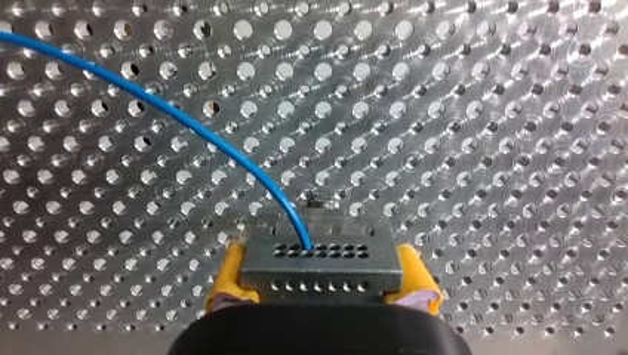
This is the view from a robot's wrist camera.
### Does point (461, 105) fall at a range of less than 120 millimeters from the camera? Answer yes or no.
No

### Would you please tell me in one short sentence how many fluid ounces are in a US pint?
There are 16 US fluid ounces in a US pint.

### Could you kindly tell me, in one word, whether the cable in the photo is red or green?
Blue

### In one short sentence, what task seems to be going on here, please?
The robot seems to be handling a grey block that has a blue cable plugged into it.

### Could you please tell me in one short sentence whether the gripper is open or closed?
The gripper appears to be closed around a grey block, with a yellow finger on each side.

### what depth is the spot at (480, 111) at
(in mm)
~237 millimeters

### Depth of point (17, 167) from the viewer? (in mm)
~256 millimeters

